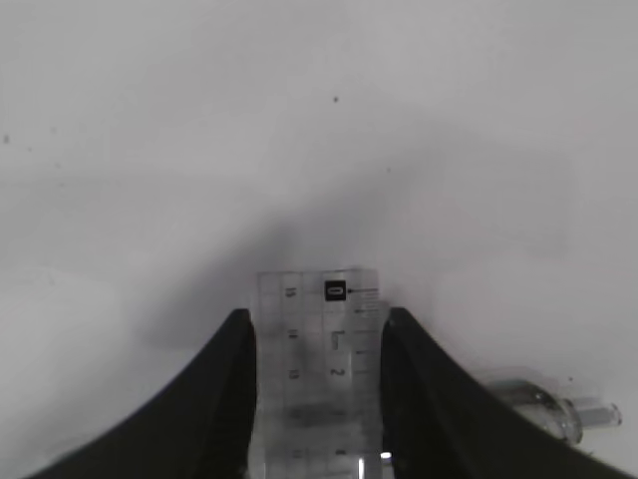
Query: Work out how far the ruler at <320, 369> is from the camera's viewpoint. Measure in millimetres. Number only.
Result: 124
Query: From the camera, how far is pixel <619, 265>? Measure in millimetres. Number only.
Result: 124
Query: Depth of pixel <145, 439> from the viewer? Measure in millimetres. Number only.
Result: 69
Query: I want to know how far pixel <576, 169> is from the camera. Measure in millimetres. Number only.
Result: 120
